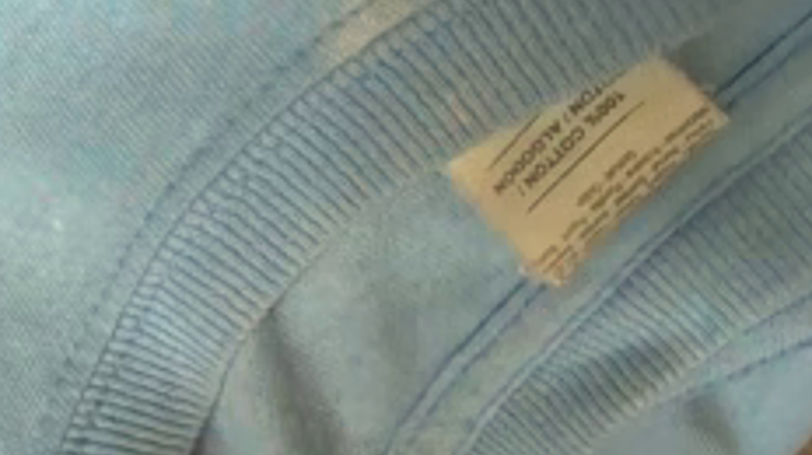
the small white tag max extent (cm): 2.6
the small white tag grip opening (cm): 1.5
